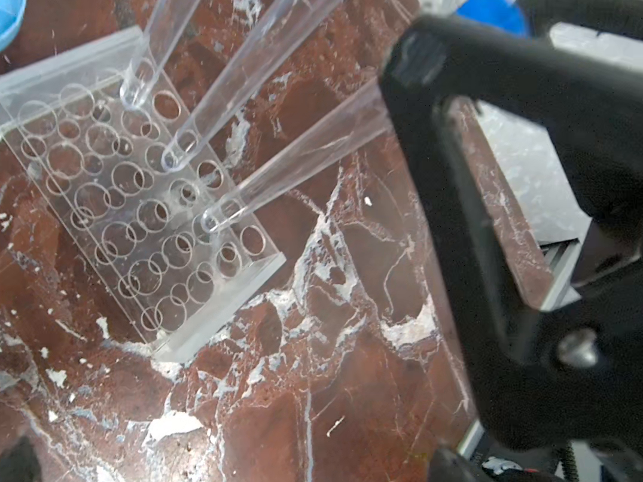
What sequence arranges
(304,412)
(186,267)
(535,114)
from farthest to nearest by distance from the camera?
(304,412) > (186,267) > (535,114)

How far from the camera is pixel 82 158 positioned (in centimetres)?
18.0

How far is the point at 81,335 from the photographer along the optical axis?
16.8 centimetres

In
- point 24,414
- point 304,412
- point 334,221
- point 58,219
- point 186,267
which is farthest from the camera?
point 334,221

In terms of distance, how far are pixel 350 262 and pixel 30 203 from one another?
20.3 cm

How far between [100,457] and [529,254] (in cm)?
42.9

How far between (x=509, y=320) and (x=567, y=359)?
0.036 ft

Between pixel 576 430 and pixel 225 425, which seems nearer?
pixel 576 430

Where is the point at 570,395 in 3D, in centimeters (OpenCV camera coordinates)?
(4.2, 2.6, 8.3)

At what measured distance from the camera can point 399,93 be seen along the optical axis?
89mm

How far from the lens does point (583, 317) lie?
0.280ft

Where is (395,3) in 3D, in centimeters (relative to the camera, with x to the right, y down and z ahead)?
(6.3, -20.9, 40.3)

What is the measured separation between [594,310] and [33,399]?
0.622 ft

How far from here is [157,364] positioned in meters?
0.19

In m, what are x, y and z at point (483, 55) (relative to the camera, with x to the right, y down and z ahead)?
(0.027, -0.031, 0.079)

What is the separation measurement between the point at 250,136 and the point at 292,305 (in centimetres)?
10.5

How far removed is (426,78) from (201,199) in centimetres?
16.3

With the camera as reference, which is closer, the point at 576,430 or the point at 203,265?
the point at 576,430

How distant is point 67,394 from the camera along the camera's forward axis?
0.523 ft

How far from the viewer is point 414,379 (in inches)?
12.30

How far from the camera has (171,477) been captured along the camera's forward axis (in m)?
0.18

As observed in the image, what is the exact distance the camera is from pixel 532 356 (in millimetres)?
88
